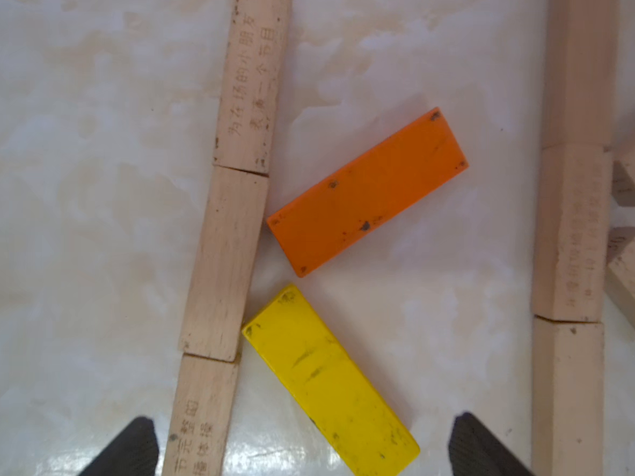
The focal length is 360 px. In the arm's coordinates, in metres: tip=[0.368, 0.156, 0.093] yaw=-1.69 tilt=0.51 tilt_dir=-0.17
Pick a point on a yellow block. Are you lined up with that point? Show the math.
Yellow block: at (288, 334)
Going straight down, the gripper lands at: (294, 365)
Gap right in the image ≈ -0.002 m
Gap up in the image ≈ 0.012 m
Image right, in the arm's axes = (cos(yaw), sin(yaw)) = (cos(-1.69), sin(-1.69)) = (-0.119, -0.993)
Image up, in the arm's axes = (-sin(yaw), cos(yaw)) = (0.993, -0.119)
Move = gap right * image right + gap up * image up = -0.002 * (-0.119, -0.993) + 0.012 * (0.993, -0.119) = (0.012, 0.001) m
New position = tip + move = (0.368, 0.156) + (0.012, 0.001) = (0.380, 0.157) m
Length of the move = sqrt(0.012^2 + 0.001^2) = 0.012 m
Lined up (within 0.02 m)? 0.012 < 0.02, so yes
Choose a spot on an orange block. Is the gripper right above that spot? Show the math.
Orange block: at (417, 158)
Going straight down, the gripper lands at: (294, 365)
Gap right in the image ≈ 0.053 m
Gap up in the image ≈ 0.085 m
Image right, in the arm's axes = (cos(yaw), sin(yaw)) = (cos(-1.69), sin(-1.69)) = (-0.119, -0.993)
Image up, in the arm's axes = (-sin(yaw), cos(yaw)) = (0.993, -0.119)
Move = gap right * image right + gap up * image up = 0.053 * (-0.119, -0.993) + 0.085 * (0.993, -0.119) = (0.078, -0.063) m
New position = tip + move = (0.368, 0.156) + (0.078, -0.063) = (0.446, 0.093) m
Length of the move = sqrt(0.078^2 + (-0.063)^2) = 0.100 m
Lined up (within 0.02 m)? 0.100 >= 0.02, so no
